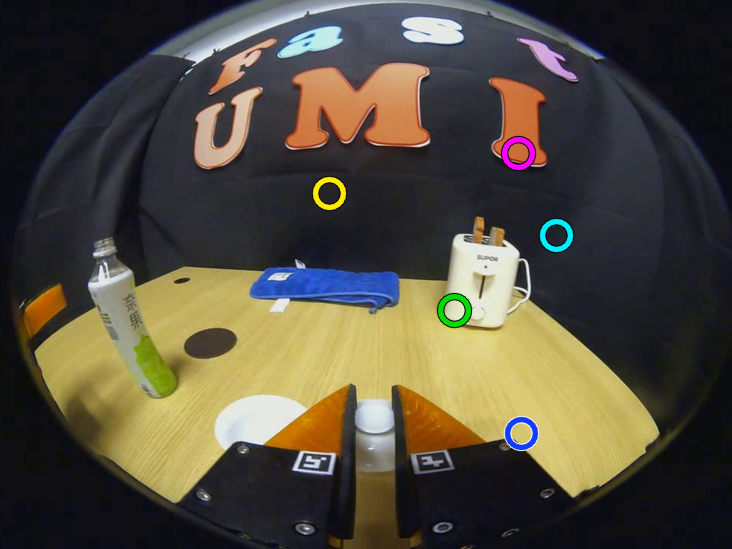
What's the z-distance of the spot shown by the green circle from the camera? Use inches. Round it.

around 16 in

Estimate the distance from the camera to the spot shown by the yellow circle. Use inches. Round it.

around 24 in

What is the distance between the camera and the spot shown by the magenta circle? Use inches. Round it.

around 18 in

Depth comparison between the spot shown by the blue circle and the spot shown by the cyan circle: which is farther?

the spot shown by the cyan circle

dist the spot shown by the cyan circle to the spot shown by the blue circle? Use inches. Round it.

around 24 in

